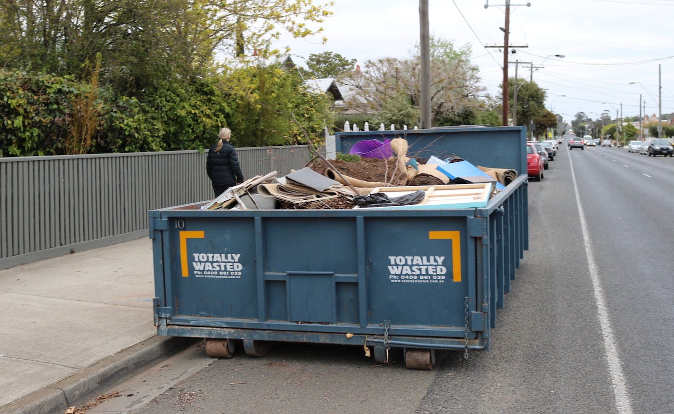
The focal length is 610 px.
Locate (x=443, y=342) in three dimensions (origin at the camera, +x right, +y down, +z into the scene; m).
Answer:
(0.85, 1.08, 4.89)

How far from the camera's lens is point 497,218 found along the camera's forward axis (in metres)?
5.64

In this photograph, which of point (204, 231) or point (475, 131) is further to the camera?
point (475, 131)

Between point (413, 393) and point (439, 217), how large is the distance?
4.44 ft

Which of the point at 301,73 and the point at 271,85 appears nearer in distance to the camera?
the point at 271,85

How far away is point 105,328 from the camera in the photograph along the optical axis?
6051 mm

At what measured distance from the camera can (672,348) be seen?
18.2 feet

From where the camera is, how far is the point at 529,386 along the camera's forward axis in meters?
4.73

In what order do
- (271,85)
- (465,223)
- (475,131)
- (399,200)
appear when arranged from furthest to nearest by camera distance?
(271,85) → (475,131) → (399,200) → (465,223)

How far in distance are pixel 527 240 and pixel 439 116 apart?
35.7 metres

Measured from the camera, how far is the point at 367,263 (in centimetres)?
500

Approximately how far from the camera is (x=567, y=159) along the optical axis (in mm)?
51625

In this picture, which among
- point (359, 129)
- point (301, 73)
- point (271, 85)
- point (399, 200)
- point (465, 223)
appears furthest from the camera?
point (359, 129)

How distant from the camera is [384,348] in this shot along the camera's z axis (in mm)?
5027

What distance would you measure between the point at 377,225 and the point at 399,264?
361 mm

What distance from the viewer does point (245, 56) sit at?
52.4ft

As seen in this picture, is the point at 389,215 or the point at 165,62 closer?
the point at 389,215

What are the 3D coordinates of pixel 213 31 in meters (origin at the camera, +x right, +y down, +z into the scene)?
(-3.00, -4.27, 14.93)

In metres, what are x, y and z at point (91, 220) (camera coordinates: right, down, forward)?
(-4.11, 0.22, 10.25)

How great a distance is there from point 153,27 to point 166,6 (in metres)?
0.49

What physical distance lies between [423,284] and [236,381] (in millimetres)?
1727

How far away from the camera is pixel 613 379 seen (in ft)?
15.9

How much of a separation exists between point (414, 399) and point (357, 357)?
101 cm
